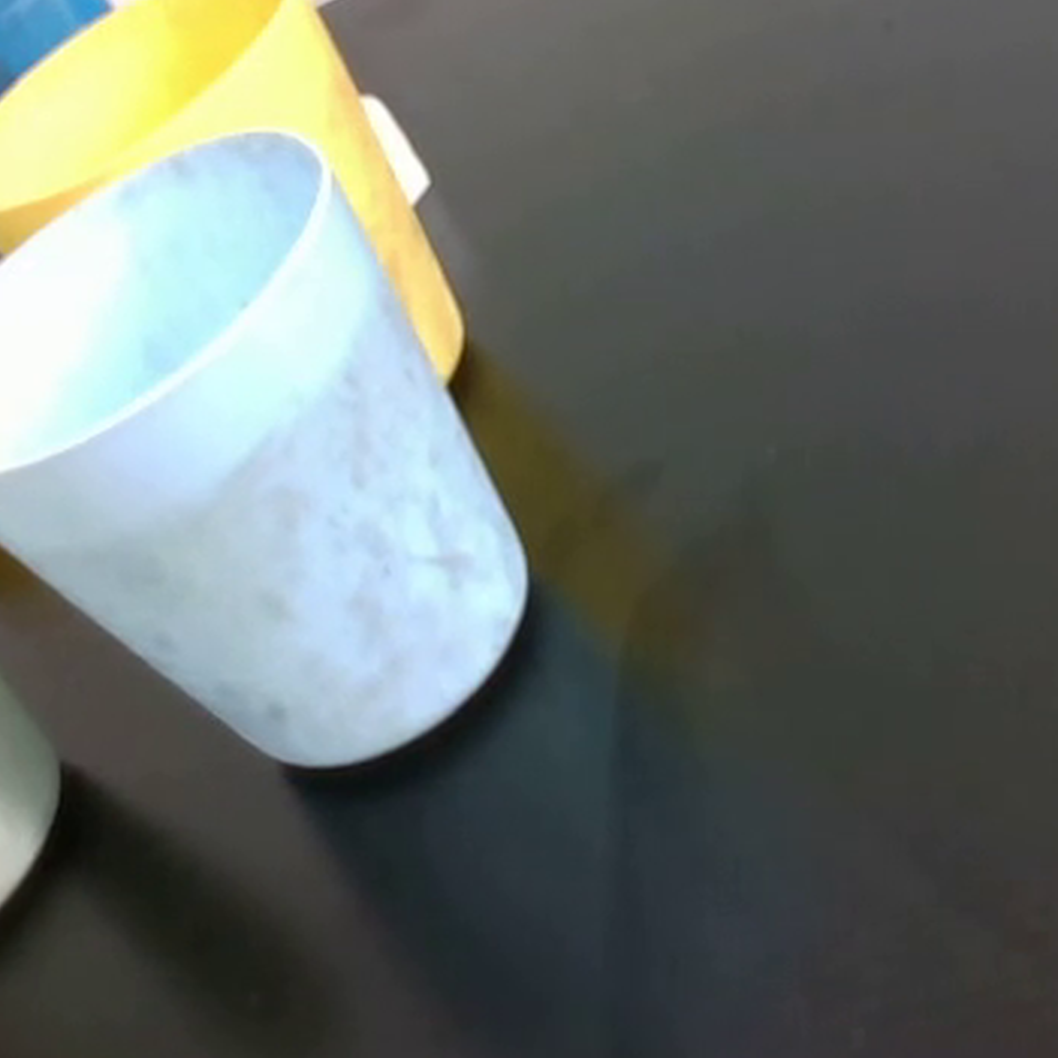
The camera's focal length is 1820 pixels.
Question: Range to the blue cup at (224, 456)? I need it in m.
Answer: 0.233 m.

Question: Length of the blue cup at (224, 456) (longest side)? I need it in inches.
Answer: 3.9 in.

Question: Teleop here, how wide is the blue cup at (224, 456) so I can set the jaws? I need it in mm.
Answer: 61 mm.

